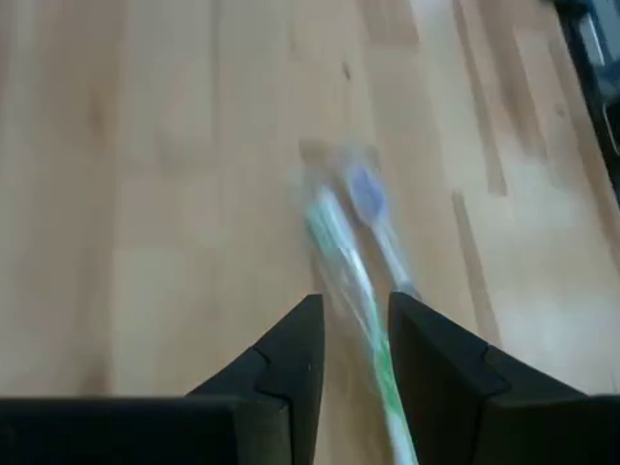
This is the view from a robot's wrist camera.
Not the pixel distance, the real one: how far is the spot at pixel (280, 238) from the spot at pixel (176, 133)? 7 cm
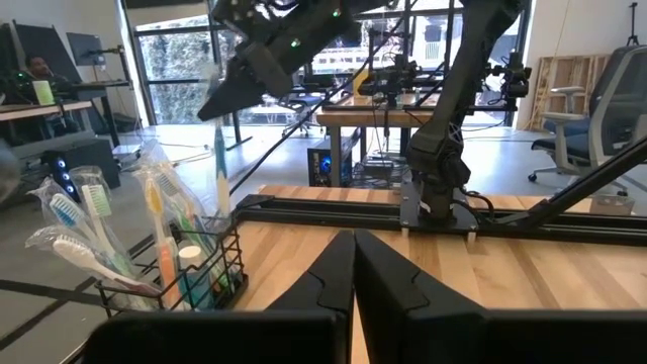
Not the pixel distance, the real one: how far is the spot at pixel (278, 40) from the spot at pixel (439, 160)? 30 cm
